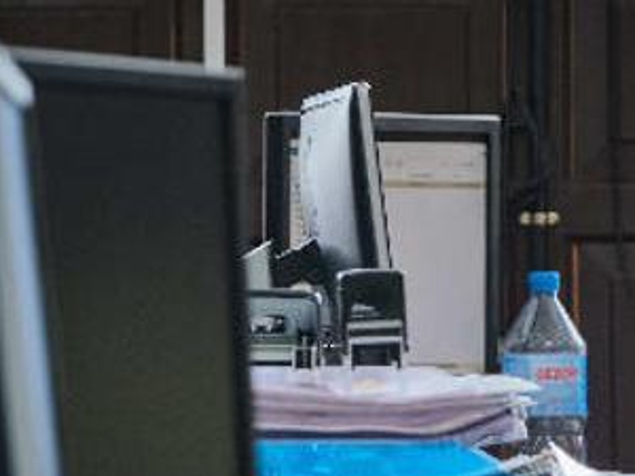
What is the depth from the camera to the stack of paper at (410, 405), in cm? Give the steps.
Edge pixels: (251, 391), (531, 405)
Actual size across the view ≈ 24.9 cm
Size in the image = sqrt((531 - 251)^2 + (405 - 391)^2) = 280 px
Focal length ≈ 4900 px
Depth = focal length * actual size / size in the image = 4900 * 24.9 / 280 = 435.8 cm
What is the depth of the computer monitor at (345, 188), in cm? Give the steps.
Edge pixels: (328, 89), (351, 270)
Actual size across the view ≈ 21.4 cm
Size in the image = sqrt((351 - 328)^2 + (270 - 89)^2) = 182 px
Depth = focal length * actual size / size in the image = 4900 * 21.4 / 182 = 576.2 cm
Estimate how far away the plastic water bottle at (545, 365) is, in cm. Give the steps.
Edge pixels: (542, 269), (542, 448)
Actual size across the view ≈ 26.5 cm
Size in the image = 448 - 269 = 179 px
Depth = focal length * actual size / size in the image = 4900 * 26.5 / 179 = 725.4 cm
